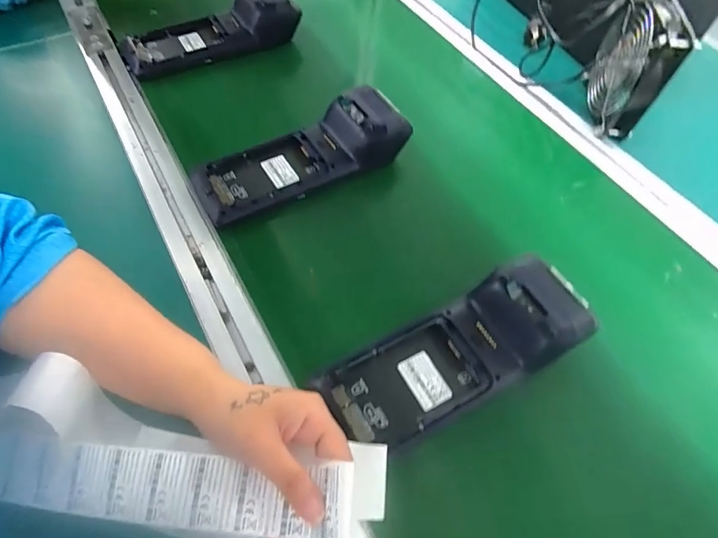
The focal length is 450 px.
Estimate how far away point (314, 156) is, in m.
0.44
